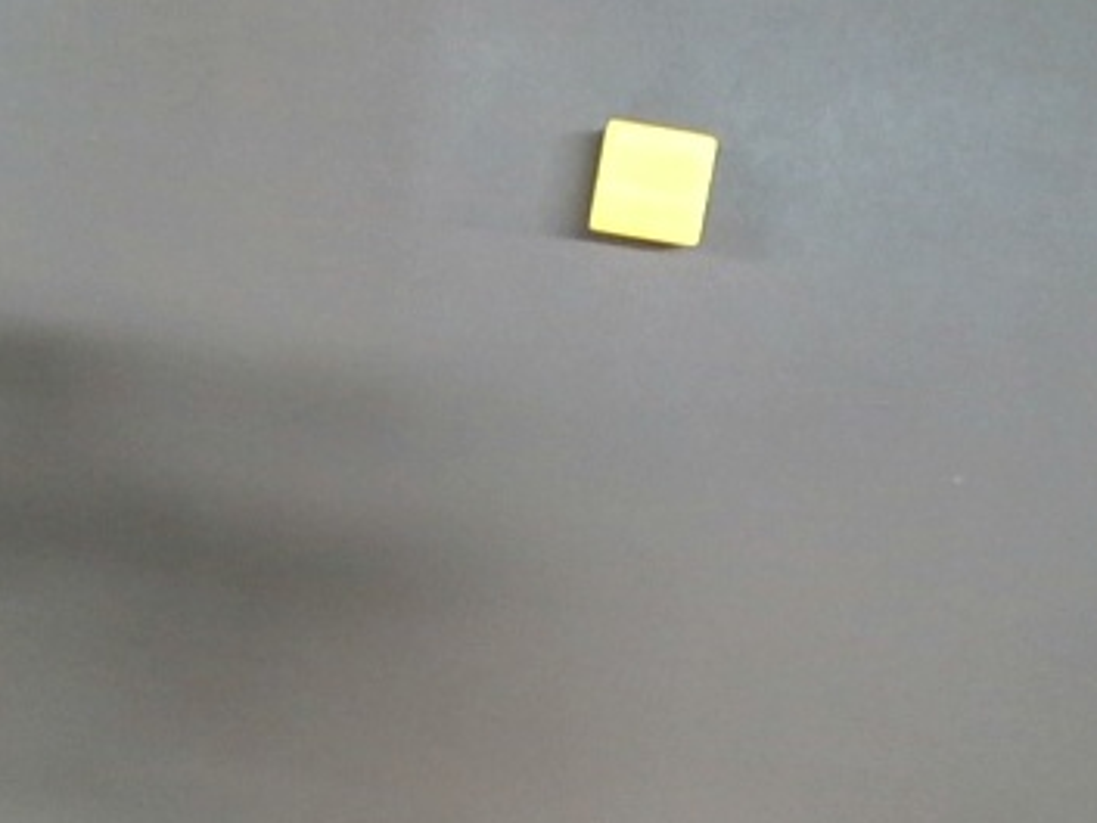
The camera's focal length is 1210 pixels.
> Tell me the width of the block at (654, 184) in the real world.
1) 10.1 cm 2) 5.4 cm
2)
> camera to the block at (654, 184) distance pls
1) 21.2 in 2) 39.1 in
1)
